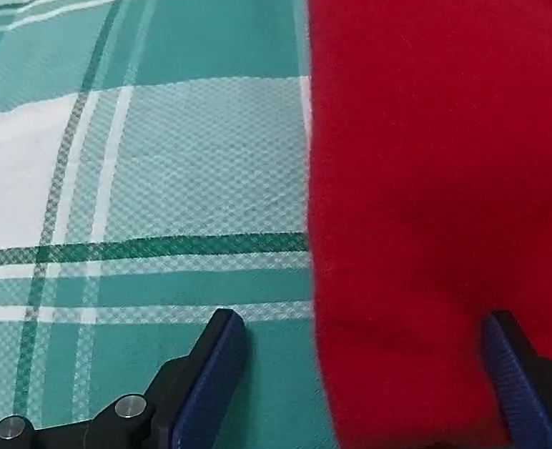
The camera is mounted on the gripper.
| spatial distance the red fleece garment at <472, 160> to the green-and-white plaid bed sheet at <80, 89> (millimeters) | 157 |
| direct distance pixel <347, 323>–pixel <290, 143> (millimeters) | 66 |
| nearest to cam (the red fleece garment at <472, 160>|pixel <290, 143>) | red fleece garment at <472, 160> |
| range to pixel <207, 268> (millimeters) | 127 |
| depth of the green-and-white plaid bed sheet at <80, 89> (millimeters) | 171 |
| closer to camera (pixel <79, 209> vs pixel <347, 323>) | pixel <347, 323> |
| pixel <7, 65> to pixel <207, 268> straight line (millimeters) | 170 |
| measured distance pixel <79, 209> to pixel <423, 169> (millimeters) | 112 |
